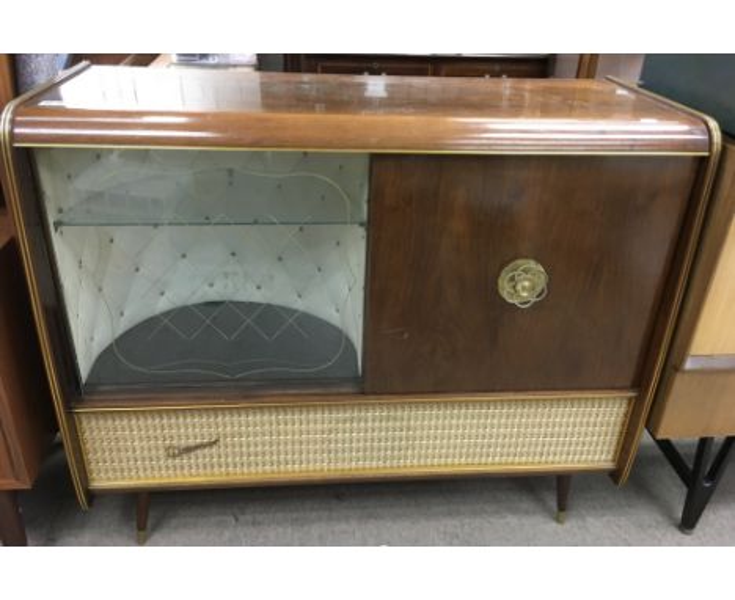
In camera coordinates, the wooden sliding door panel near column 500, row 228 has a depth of one hundred fifty-five centimetres.
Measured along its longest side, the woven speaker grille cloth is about one hundred two centimetres.
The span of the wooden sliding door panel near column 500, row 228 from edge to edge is fifty-five centimetres.
